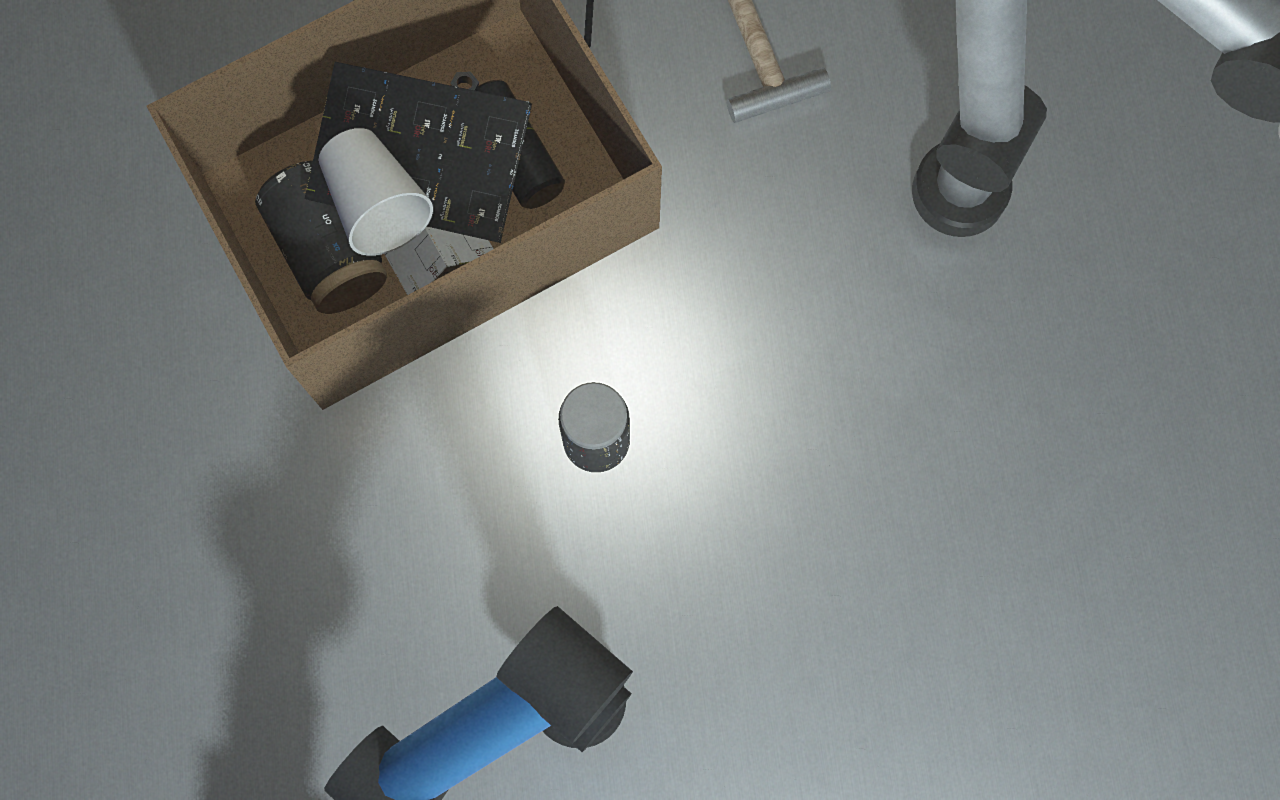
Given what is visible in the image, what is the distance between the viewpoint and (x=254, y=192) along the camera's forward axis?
1.642m

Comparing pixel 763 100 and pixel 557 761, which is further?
pixel 763 100

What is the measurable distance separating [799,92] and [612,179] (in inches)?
8.68

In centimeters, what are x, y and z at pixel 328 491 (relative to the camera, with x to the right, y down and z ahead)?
(-31.6, 9.3, 156.8)

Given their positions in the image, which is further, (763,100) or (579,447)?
(763,100)

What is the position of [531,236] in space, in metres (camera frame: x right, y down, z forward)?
(-0.102, -0.154, 1.455)

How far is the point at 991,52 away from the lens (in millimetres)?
1312

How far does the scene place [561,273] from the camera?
1.599 m

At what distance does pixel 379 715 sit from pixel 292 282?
18.03 inches

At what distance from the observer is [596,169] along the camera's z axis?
1.649m

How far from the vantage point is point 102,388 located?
5.227 ft

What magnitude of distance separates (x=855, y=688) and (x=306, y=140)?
2.665 feet

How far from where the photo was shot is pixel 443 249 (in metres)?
1.528

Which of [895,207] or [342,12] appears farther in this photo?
[895,207]

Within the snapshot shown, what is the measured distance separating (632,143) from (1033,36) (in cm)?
49.6

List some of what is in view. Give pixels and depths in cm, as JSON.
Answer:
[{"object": "book", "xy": [432, 143], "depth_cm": 151.6}]

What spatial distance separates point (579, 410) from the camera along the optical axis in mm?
1465

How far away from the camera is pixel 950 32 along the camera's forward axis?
5.548ft
